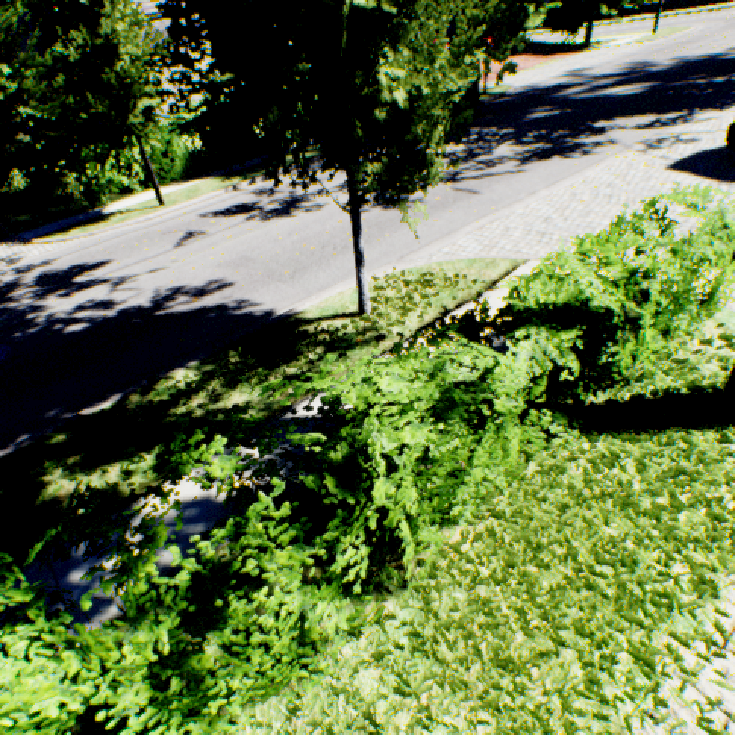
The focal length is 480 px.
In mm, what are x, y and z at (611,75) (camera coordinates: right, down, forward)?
(9991, -12030, 22394)

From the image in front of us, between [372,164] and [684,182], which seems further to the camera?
[684,182]

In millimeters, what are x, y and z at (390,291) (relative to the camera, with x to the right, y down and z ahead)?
(317, -1148, 7760)

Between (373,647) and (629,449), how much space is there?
9.60 ft

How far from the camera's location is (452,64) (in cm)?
533

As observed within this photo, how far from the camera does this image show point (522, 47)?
4.84 metres

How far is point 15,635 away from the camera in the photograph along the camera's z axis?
2.10m

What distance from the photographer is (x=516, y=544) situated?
3.86m

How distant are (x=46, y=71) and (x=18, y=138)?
2.42 metres

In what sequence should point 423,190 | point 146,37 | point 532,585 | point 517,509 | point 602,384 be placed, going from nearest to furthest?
point 532,585 → point 517,509 → point 602,384 → point 423,190 → point 146,37

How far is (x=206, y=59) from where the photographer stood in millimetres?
20159

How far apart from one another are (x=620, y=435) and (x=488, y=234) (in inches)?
218

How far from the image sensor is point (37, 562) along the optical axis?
4.02m

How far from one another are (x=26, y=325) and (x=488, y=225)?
9.02 m

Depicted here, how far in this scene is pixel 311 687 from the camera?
3.03 meters

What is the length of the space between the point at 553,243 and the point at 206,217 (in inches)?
358

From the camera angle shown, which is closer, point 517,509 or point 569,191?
point 517,509

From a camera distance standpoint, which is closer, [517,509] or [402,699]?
[402,699]

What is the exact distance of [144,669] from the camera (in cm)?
221

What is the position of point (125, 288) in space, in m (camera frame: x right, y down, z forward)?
(-4.98, -1.59, 9.65)

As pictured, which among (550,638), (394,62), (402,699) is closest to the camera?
(402,699)

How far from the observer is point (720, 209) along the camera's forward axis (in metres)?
6.10

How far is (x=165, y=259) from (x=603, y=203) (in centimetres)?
899
